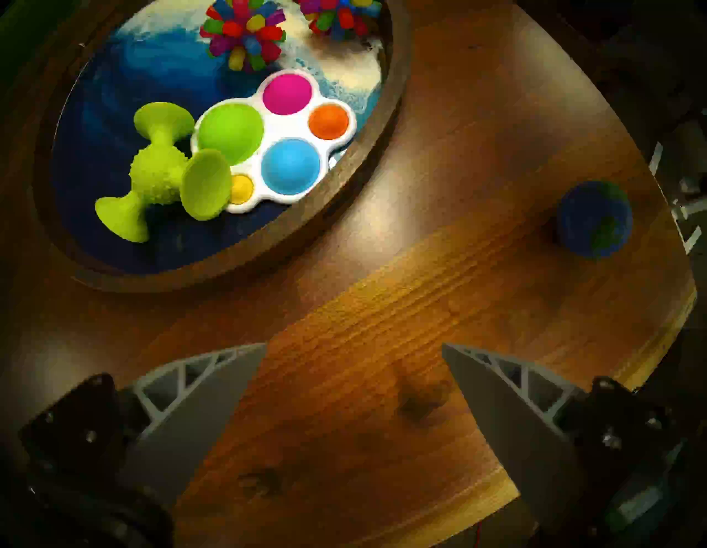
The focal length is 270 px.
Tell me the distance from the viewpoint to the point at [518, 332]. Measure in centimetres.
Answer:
Approx. 22.3 cm
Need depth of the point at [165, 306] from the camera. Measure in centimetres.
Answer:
Approx. 22.5 cm
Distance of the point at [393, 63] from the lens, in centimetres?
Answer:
Approx. 18.8 cm
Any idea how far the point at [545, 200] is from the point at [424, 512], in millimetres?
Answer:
Approx. 309 mm
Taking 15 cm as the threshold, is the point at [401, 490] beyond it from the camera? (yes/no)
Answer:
Yes
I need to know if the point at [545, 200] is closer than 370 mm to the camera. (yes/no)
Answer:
Yes
